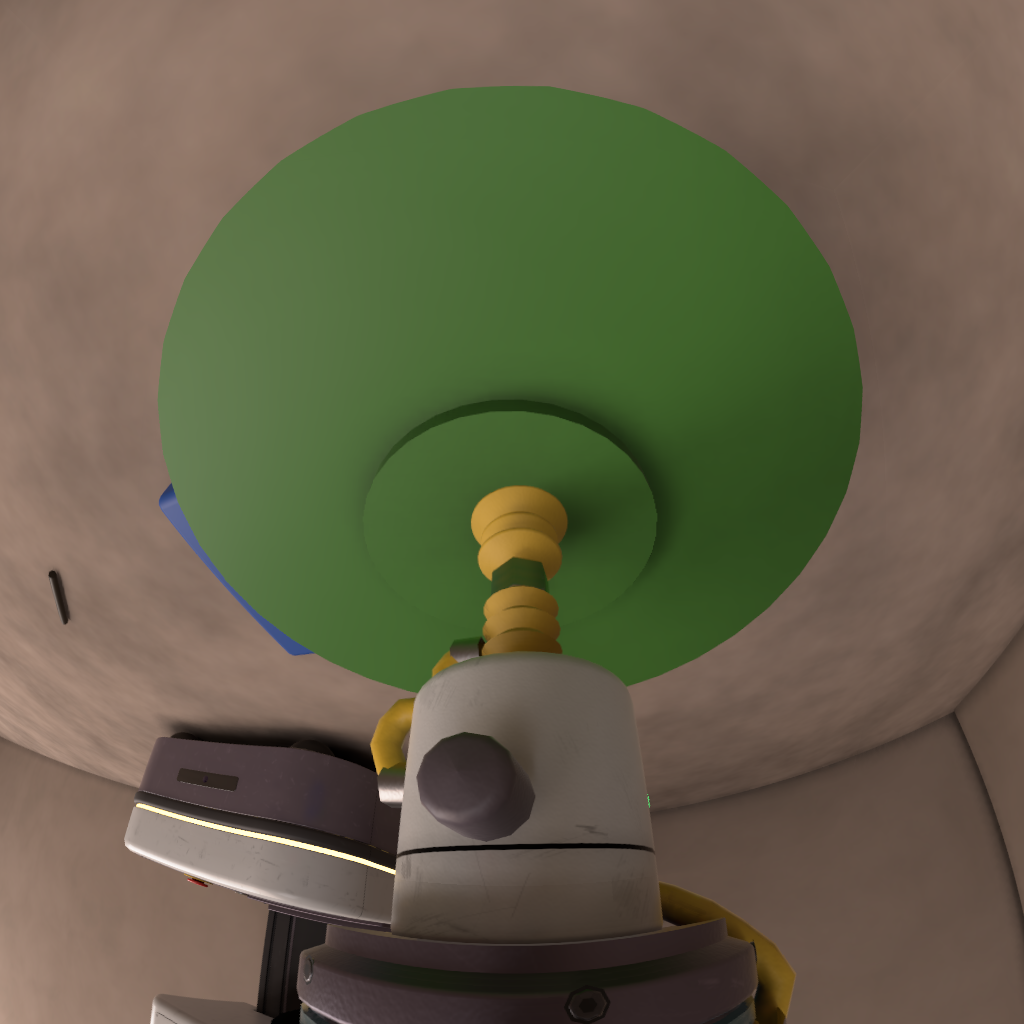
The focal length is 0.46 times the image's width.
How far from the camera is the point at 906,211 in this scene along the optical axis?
178 millimetres

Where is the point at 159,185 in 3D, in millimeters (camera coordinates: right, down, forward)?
(-202, -187, 173)

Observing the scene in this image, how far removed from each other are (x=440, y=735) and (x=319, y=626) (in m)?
0.12

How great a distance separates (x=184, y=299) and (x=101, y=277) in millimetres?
240

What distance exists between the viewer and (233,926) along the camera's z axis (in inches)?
29.90

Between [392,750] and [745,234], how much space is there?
0.419 feet

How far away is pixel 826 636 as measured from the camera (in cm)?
44.4

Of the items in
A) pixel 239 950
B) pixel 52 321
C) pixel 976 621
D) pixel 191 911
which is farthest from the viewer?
pixel 191 911

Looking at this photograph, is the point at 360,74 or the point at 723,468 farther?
the point at 360,74

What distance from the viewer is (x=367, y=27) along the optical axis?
13.6cm

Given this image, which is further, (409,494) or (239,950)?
(239,950)

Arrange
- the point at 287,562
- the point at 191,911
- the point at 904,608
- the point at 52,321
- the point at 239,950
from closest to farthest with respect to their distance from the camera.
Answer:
the point at 287,562
the point at 52,321
the point at 904,608
the point at 239,950
the point at 191,911

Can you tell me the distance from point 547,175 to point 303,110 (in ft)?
0.64

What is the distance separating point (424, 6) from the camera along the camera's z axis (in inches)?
5.16

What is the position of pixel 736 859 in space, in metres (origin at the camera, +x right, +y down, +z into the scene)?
(0.460, 0.712, 0.717)

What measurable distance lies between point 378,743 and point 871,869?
3.736 ft

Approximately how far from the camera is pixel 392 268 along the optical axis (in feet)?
0.29

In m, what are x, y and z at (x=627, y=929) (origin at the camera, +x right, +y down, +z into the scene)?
(0.014, 0.050, 0.040)

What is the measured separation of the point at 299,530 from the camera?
13.3 cm

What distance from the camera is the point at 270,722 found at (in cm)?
57.0

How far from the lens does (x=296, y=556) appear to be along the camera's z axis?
0.14 metres

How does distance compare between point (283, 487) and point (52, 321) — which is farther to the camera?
point (52, 321)

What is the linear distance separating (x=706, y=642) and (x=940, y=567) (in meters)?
0.45
